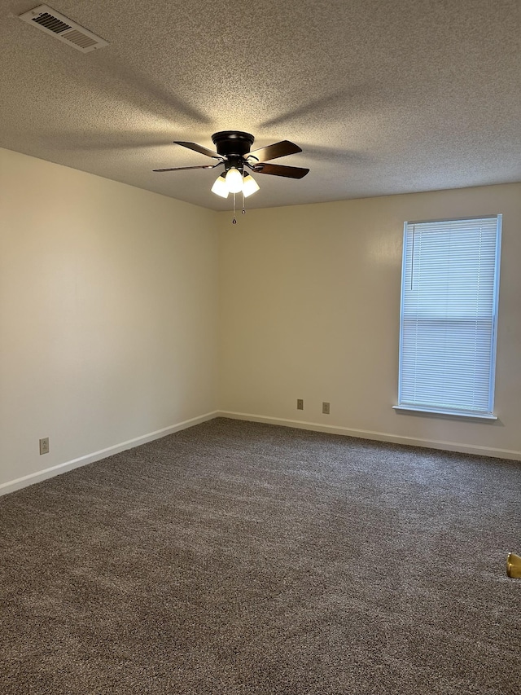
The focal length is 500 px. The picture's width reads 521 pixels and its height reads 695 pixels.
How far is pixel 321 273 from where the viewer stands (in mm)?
5094

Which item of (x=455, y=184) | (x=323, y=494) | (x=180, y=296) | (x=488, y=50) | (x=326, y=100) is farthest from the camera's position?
(x=180, y=296)

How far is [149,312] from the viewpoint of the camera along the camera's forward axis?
4758mm

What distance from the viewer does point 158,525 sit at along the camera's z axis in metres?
3.05

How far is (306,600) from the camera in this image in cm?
232

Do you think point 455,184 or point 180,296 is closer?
point 455,184

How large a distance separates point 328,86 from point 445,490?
283 cm

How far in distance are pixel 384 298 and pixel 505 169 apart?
1523 mm

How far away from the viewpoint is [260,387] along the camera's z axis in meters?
5.56

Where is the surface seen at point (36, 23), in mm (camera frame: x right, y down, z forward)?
(-808, -1167, 1789)

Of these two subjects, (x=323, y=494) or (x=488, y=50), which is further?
(x=323, y=494)

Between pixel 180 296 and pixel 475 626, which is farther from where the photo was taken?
pixel 180 296

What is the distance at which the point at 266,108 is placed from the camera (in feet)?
8.46

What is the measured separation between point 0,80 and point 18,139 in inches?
38.2

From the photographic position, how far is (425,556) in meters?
2.73

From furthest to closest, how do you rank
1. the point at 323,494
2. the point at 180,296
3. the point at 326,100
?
1. the point at 180,296
2. the point at 323,494
3. the point at 326,100

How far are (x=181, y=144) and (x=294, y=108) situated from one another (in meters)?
0.61

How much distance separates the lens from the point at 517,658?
194 centimetres

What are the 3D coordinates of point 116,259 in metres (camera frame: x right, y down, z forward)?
(-1.27, -0.77, 4.35)

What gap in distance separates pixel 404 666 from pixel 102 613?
4.20ft

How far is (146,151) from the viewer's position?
338cm

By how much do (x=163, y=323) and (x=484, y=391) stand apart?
3078 mm

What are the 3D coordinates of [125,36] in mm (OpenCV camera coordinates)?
(-516, -1192, 1904)
